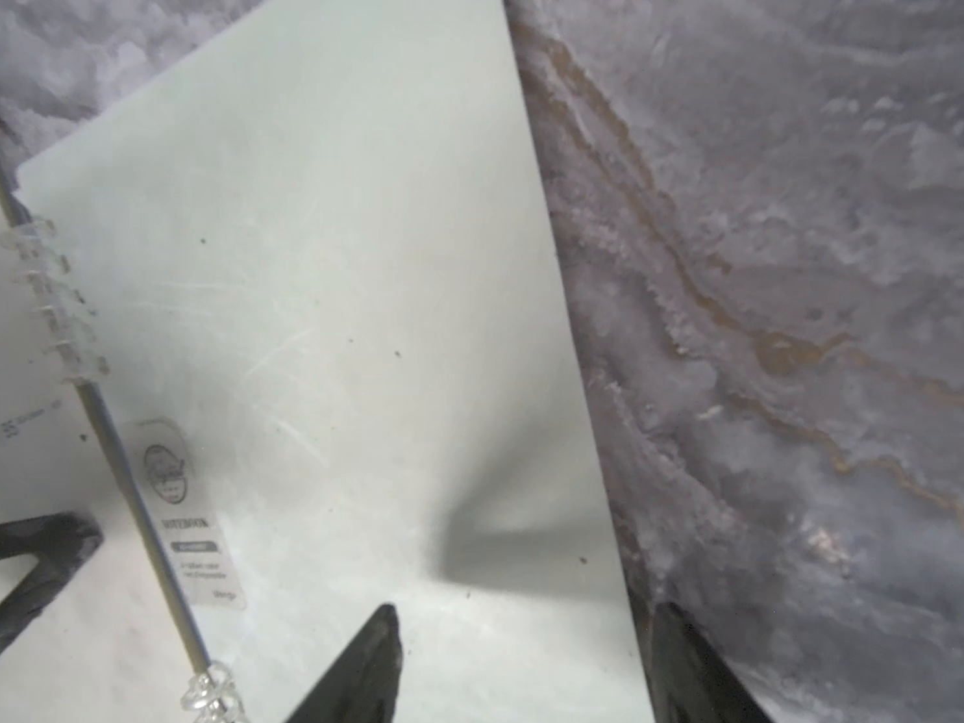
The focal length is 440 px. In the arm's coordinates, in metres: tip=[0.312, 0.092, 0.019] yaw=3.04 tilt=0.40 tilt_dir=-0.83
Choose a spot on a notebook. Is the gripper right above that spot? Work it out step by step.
Notebook: at (329, 303)
Spot straight below the gripper: (548, 597)
Offset right in the image ≈ -0.055 m
Offset up in the image ≈ 0.065 m
Image right, in the arm's axes = (cos(yaw), sin(yaw)) = (cos(3.04), sin(3.04)) = (-0.995, 0.101)
Image up, in the arm's axes = (-sin(yaw), cos(yaw)) = (-0.101, -0.995)
Move = offset right * image right + offset up * image up = -0.055 * (-0.995, 0.101) + 0.065 * (-0.101, -0.995) = (0.048, -0.070) m
Target = tip + move = (0.312, 0.092) + (0.048, -0.070) = (0.360, 0.022) m
Length of the move = sqrt(0.048^2 + (-0.070)^2) = 0.085 m
Lined up (within 0.02 m)? 0.085 >= 0.02, so no
